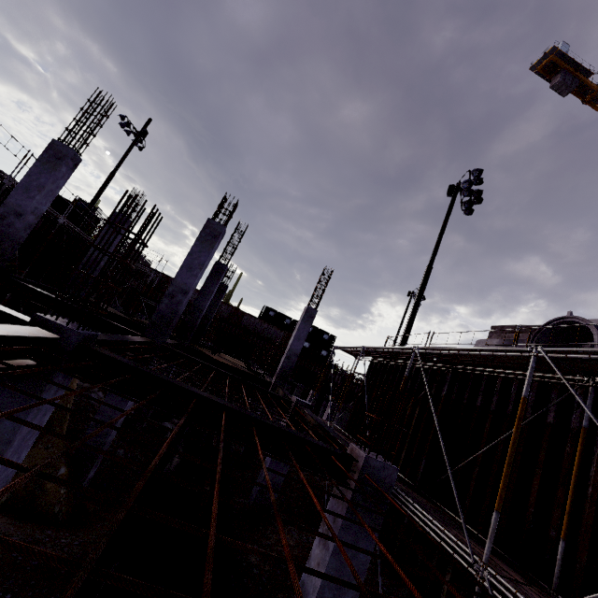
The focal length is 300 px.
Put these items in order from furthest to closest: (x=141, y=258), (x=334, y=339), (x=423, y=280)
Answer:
(x=334, y=339) > (x=141, y=258) > (x=423, y=280)

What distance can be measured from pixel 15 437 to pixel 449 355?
9.63m

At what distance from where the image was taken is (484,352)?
7008mm

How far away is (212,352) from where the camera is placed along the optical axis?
14.5 metres

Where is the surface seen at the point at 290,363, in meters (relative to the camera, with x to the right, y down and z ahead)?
(-0.43, 3.10, 14.48)

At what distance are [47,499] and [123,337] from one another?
14.3 ft

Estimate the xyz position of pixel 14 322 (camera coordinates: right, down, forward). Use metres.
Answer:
(-3.85, 0.32, 4.05)

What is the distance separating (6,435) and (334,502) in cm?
454

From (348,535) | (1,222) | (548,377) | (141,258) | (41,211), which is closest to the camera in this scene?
(348,535)

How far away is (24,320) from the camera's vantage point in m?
3.96

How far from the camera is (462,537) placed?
6.10 meters

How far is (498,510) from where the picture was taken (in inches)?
204

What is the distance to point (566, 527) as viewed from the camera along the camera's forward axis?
542 cm

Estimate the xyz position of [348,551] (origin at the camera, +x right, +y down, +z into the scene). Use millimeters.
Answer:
(716, 3622, 4285)

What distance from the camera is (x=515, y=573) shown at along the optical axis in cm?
539

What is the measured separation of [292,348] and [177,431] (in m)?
11.9

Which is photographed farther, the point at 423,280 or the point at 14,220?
the point at 423,280

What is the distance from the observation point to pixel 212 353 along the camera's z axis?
570 inches

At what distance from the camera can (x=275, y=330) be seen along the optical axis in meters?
41.8

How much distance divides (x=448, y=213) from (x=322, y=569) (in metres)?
17.7

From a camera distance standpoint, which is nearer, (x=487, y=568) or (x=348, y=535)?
(x=348, y=535)

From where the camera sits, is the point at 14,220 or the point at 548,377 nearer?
the point at 548,377

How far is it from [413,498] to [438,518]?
0.87 metres
